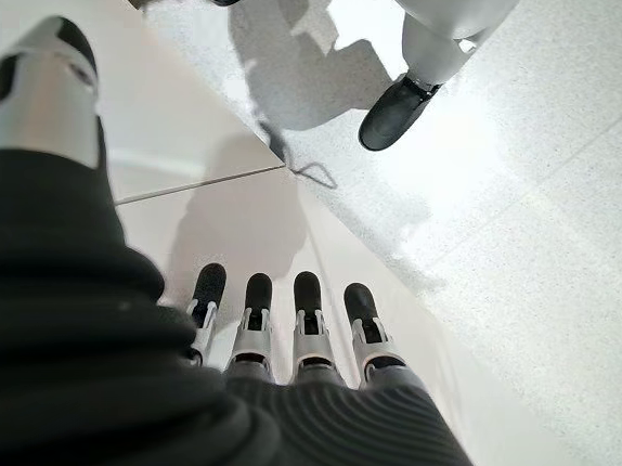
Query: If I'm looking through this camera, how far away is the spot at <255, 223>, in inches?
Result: I'd estimate 10.0in.
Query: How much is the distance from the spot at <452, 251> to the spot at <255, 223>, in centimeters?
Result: It's about 44.4cm.
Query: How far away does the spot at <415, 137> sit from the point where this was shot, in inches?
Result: Depth: 22.4in.
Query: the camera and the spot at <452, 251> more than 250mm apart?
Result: Yes.
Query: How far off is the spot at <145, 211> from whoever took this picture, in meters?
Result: It's about 0.154m away.
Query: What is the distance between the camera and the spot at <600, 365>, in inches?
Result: I'd estimate 24.0in.
